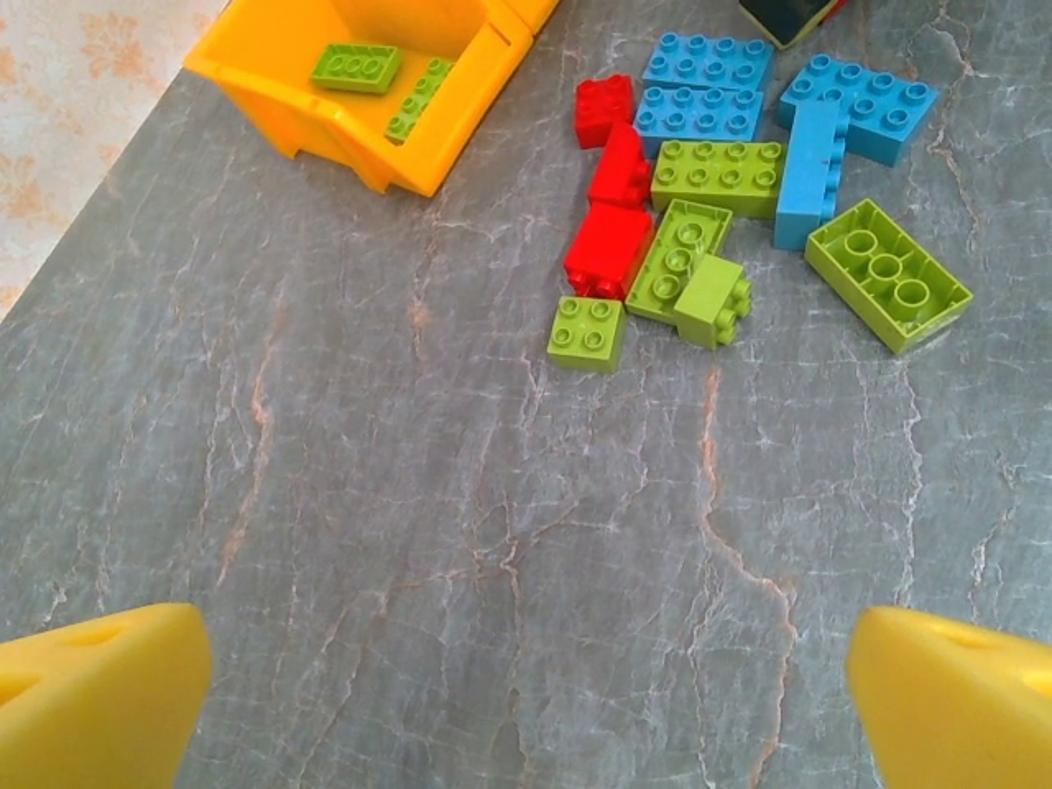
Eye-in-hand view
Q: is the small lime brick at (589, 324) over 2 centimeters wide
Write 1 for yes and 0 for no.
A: 1
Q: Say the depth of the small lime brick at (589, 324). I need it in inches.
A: That's 12.5 inches.
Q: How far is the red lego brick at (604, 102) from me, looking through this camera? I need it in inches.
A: It's about 14.1 inches away.
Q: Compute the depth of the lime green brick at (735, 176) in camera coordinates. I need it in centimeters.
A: It's 32.0 centimeters away.
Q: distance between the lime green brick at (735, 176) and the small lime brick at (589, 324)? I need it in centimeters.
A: Close to 10.4 centimeters.
